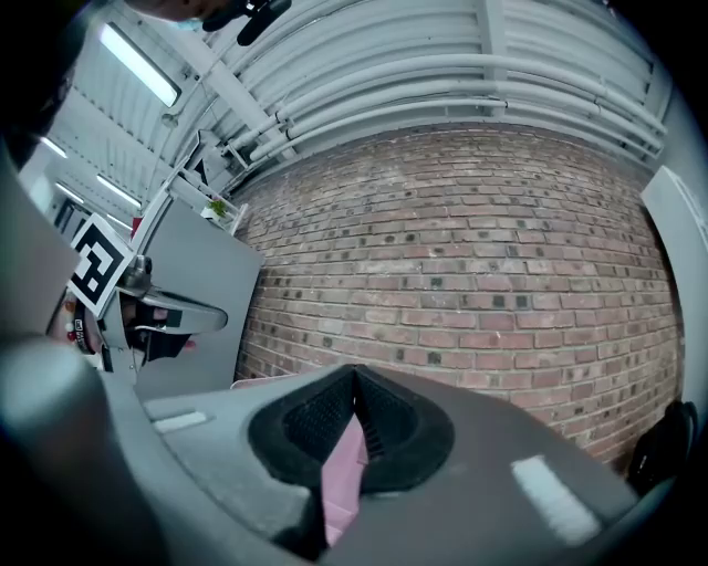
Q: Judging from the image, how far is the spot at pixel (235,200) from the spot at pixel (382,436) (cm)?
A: Approx. 231.5 centimetres.
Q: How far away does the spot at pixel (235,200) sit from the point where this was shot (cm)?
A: Approx. 160.1 centimetres.
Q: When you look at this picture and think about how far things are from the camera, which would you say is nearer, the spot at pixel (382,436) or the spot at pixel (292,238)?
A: The spot at pixel (382,436).
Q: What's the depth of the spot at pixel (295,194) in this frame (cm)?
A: Approx. 104.0 centimetres.
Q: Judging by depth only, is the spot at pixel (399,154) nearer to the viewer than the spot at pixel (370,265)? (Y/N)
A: N.
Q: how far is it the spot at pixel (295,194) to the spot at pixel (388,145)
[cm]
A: Approx. 69.4 centimetres.
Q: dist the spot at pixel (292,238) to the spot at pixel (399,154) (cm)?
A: Approx. 78.4 centimetres.
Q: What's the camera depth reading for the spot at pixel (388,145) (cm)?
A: Approx. 87.9 centimetres.
